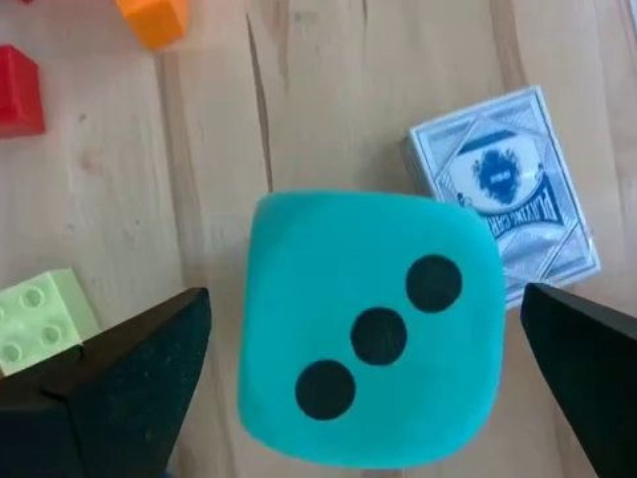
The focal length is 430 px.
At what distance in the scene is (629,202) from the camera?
0.22 m

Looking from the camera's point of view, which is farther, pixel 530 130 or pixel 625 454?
pixel 530 130

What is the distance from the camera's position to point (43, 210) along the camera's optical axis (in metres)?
0.20

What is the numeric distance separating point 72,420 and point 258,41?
0.19 m

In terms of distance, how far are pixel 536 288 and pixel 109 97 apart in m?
0.19

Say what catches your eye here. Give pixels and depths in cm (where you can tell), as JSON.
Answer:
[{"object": "blue card pack", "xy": [506, 185], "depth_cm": 19.5}, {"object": "teal die", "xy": [370, 347]}]

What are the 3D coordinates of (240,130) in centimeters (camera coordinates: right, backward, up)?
(-3.6, -20.5, 5.1)

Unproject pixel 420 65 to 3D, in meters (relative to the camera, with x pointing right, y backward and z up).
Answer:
(0.050, -0.212, 0.086)

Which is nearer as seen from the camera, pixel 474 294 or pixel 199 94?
pixel 474 294

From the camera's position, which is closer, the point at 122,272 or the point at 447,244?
the point at 447,244

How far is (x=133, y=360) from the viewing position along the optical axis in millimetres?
74

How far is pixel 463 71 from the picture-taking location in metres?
0.21

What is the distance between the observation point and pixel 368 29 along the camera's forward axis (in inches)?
8.25

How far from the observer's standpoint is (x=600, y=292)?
0.715 ft

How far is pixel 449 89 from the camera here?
213mm

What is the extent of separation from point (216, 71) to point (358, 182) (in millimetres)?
85

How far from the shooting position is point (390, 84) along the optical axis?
0.21m

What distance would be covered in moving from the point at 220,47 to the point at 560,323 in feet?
0.61
